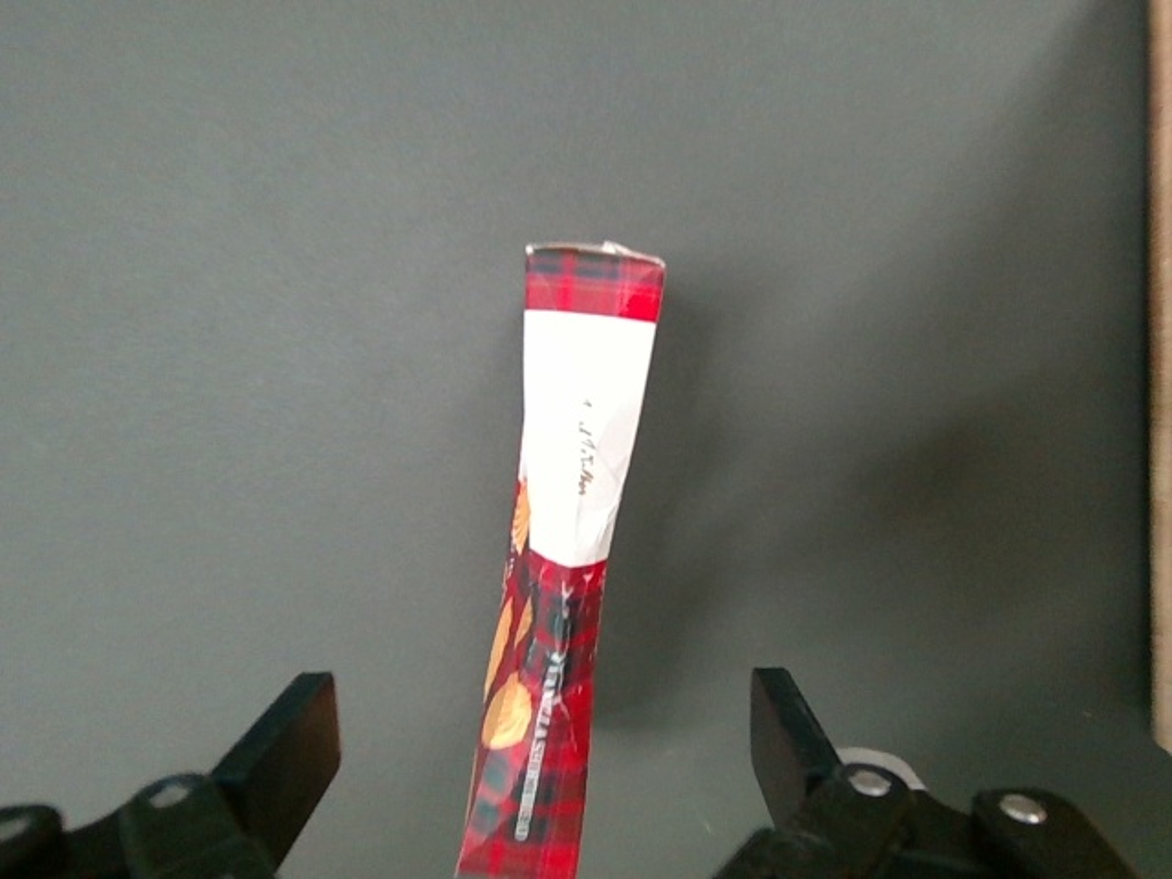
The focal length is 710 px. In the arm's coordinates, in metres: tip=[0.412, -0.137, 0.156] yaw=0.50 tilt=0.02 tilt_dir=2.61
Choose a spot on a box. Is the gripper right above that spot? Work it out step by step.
Box: at (559, 625)
Going straight down, the gripper lands at: (550, 603)
Offset right in the picture ≈ 0.002 m
Offset up in the picture ≈ -0.006 m
Picture right, in the arm's axes = (cos(yaw), sin(yaw)) = (cos(0.50), sin(0.50)) = (0.878, 0.479)
Picture up, in the arm's axes = (-sin(yaw), cos(yaw)) = (-0.479, 0.878)
Move = offset right × picture right + offset up × picture up = 0.002 × (0.878, 0.479) + (-0.006) × (-0.479, 0.878) = (0.005, -0.004) m
Goal = tip + move = (0.412, -0.137) + (0.005, -0.004) = (0.417, -0.141) m
Distance to move = √(0.005² + (-0.004)²) = 0.006 m
Lined up (within 0.02 m)? 0.006 < 0.02, so yes
